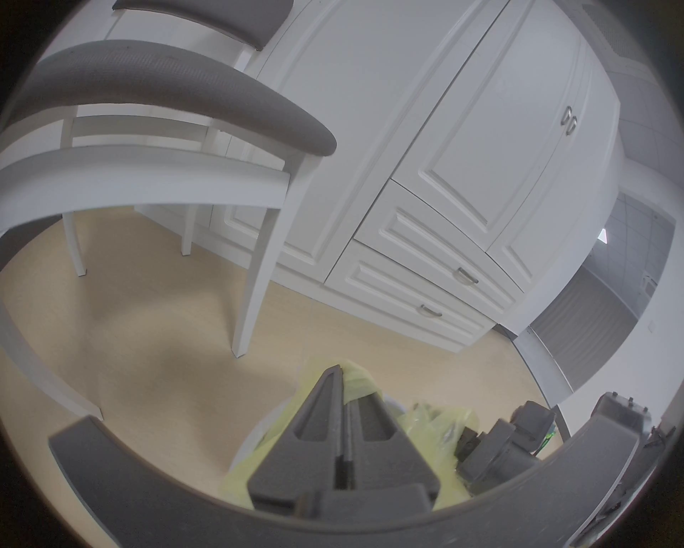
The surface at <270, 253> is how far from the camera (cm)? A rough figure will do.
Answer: Around 23 centimeters
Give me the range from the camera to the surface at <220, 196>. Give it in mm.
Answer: Around 127 millimeters
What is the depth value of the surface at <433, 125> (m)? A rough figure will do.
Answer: Around 0.33 meters
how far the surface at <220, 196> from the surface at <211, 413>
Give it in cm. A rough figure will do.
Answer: Around 36 centimeters
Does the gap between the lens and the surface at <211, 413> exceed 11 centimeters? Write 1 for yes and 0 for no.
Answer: 1
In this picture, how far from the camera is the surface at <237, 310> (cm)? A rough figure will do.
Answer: Around 44 centimeters
